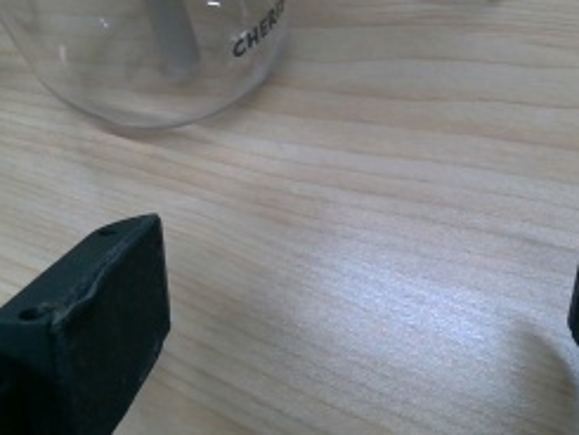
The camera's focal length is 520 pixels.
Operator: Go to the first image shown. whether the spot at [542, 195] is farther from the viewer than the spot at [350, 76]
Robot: Nope.
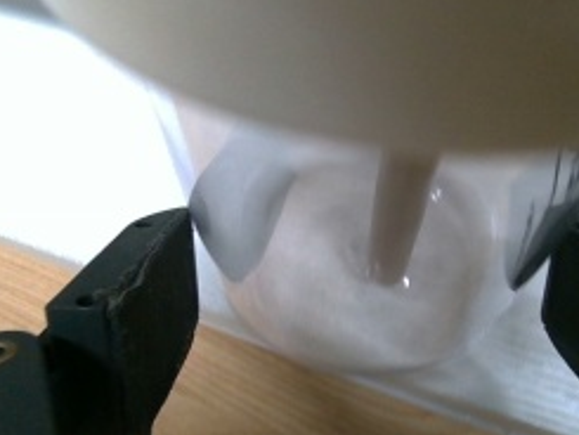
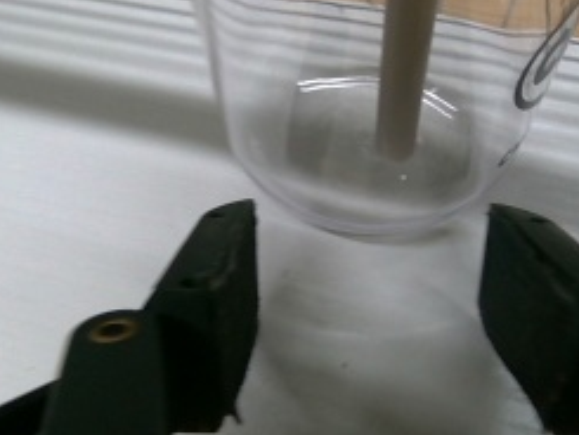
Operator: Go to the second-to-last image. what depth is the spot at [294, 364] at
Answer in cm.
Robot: ~13.2cm.
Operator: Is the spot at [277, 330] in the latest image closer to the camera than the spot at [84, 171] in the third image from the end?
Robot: Yep.
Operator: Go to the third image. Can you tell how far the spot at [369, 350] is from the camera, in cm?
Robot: ~10.6cm.
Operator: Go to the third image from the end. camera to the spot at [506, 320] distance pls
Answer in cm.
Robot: ~10.7cm.
